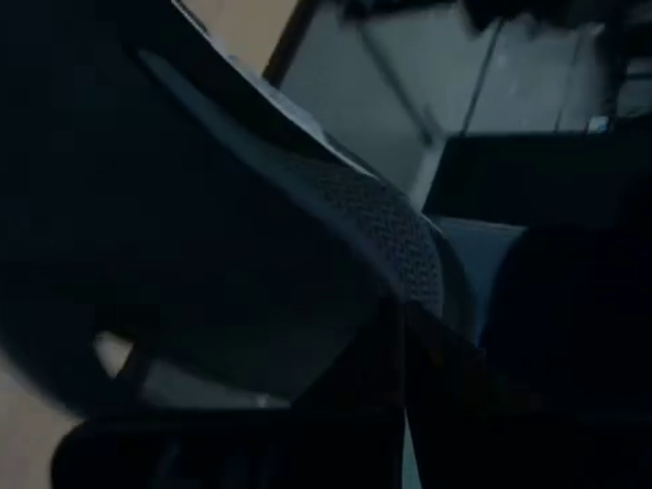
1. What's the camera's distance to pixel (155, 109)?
Approx. 5.4 inches
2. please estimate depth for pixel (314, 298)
Approx. 5.7 inches
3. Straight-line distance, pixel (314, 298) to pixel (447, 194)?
Approx. 85.2 inches
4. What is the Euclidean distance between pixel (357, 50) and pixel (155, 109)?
Approx. 71.2 inches
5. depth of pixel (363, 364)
Approx. 2.8 inches
